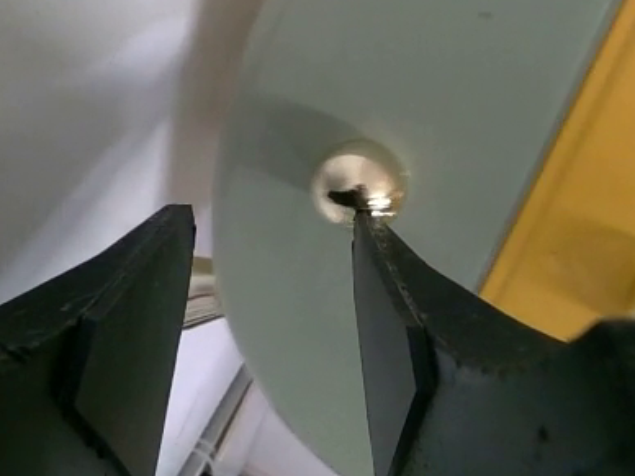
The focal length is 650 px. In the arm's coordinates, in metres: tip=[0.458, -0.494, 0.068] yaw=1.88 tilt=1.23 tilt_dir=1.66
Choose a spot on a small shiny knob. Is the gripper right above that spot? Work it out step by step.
Small shiny knob: at (362, 177)
Spot straight below the gripper: (112, 167)
Error right in the image ≈ 0.017 m
Error up in the image ≈ 0.004 m
Image right, in the arm's axes = (cos(yaw), sin(yaw)) = (cos(1.88), sin(1.88)) = (-0.304, 0.953)
Image up, in the arm's axes = (-sin(yaw), cos(yaw)) = (-0.953, -0.304)
Move = error right × image right + error up × image up = 0.017 × (-0.304, 0.953) + 0.004 × (-0.953, -0.304) = (-0.009, 0.015) m
Goal = tip + move = (0.458, -0.494) + (-0.009, 0.015) = (0.449, -0.479) m
Length of the move = √((-0.009)² + 0.015²) = 0.017 m
Lined up (within 0.02 m)? 0.017 < 0.02, so yes
